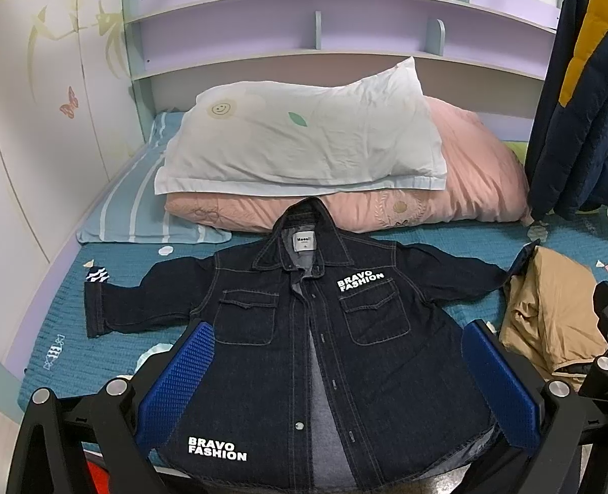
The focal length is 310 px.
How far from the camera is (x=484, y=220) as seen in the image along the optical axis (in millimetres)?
755

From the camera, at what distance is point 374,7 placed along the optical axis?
0.91 meters

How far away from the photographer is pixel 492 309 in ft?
1.88

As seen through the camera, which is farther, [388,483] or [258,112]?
[258,112]

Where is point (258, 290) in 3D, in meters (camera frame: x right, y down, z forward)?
(-0.098, 0.092, 0.657)

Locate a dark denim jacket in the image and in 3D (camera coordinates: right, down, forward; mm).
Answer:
(317, 339), at (22, 173, 564)

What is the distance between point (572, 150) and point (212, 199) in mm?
878

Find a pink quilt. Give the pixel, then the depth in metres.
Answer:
(464, 182), 0.690 metres

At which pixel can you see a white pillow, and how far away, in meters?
(301, 136), 0.730 meters

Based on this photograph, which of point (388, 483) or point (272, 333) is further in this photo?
point (272, 333)

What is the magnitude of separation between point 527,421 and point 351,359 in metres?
0.49

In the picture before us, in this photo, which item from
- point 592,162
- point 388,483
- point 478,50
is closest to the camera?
point 388,483

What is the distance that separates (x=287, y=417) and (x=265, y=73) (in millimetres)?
1151

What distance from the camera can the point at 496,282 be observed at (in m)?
0.61

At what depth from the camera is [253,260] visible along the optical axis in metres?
0.72

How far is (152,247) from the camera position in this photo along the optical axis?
777 millimetres

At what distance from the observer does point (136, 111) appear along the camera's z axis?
3.541 ft

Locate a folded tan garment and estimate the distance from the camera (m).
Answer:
(549, 313), 0.436 m

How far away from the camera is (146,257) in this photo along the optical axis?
0.74 metres

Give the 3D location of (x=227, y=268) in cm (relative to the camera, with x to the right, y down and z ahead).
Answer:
(-17.9, 4.9, 70.8)

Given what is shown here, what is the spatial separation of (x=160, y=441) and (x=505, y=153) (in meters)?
0.94
